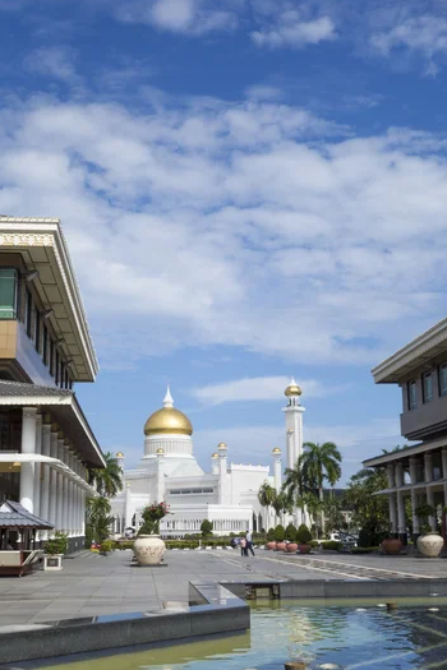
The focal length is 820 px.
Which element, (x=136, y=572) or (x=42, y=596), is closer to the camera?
(x=42, y=596)

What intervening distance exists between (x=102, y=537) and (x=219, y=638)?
57349 mm

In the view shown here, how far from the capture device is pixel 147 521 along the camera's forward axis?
41681 mm

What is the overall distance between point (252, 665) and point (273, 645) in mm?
1735

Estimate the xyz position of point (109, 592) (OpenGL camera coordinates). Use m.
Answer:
(-2.63, -5.94, -18.82)

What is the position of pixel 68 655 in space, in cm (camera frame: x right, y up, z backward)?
(-190, -393, -1002)

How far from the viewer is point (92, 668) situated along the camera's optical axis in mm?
9664

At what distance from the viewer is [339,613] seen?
15.5 m

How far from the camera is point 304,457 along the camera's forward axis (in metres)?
78.7

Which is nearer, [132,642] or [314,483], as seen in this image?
[132,642]

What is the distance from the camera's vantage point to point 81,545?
53211 mm

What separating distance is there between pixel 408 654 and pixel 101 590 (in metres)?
10.5

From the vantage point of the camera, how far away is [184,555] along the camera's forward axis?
46.2 m

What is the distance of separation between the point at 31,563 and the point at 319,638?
52.3 feet

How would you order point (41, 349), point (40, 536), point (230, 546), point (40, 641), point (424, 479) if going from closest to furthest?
point (40, 641)
point (40, 536)
point (41, 349)
point (424, 479)
point (230, 546)

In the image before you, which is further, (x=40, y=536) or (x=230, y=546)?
(x=230, y=546)

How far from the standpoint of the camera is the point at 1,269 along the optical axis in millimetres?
31145

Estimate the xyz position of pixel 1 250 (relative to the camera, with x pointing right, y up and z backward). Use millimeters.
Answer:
(-8346, 3174, -30724)

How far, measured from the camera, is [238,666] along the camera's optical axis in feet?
32.3

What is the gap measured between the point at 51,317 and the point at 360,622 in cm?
2910

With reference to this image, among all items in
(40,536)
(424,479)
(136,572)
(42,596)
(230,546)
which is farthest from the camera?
(230,546)

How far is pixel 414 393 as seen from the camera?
2119 inches

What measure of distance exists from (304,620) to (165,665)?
5.08 meters
